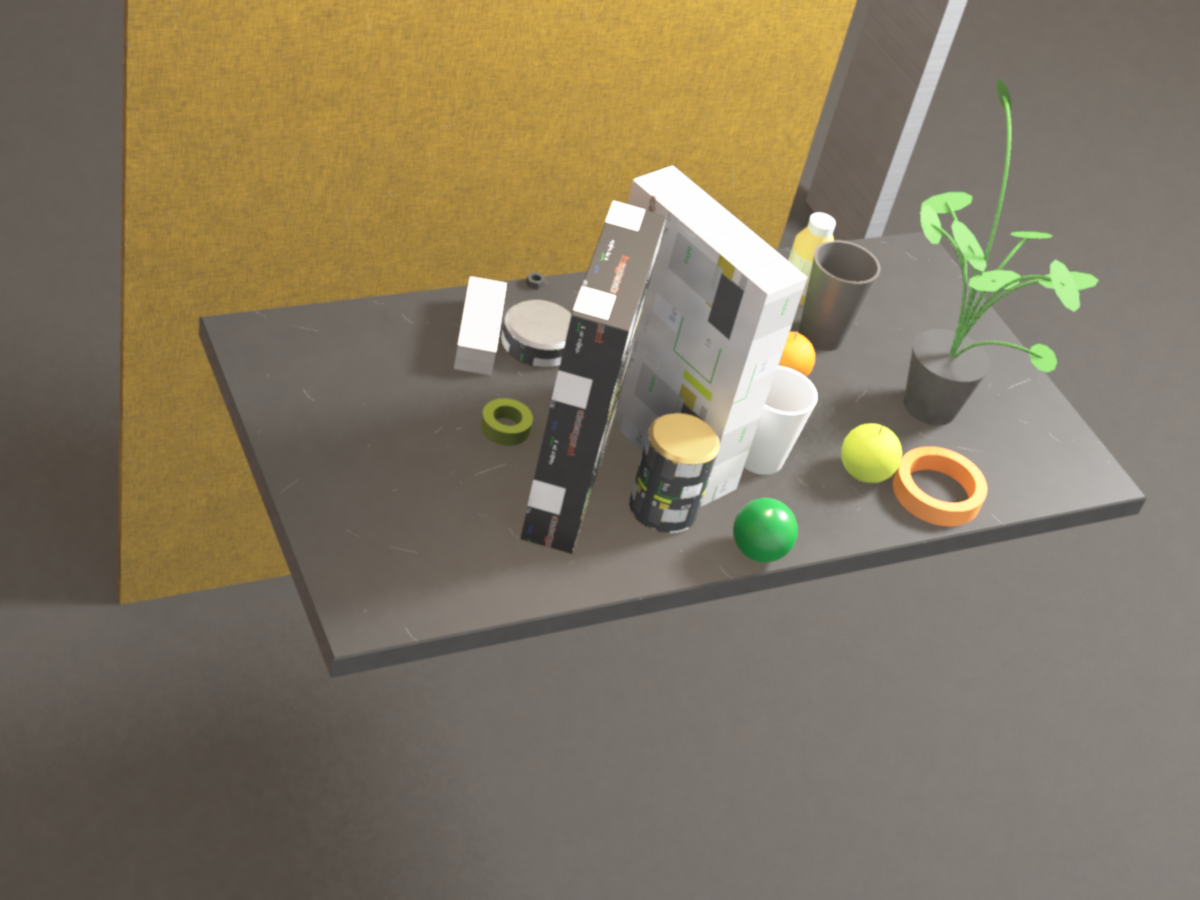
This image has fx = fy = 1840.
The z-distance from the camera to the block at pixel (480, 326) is 7 feet.
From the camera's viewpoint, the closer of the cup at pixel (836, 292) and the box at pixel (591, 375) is the box.
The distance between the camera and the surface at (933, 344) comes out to 7 feet.
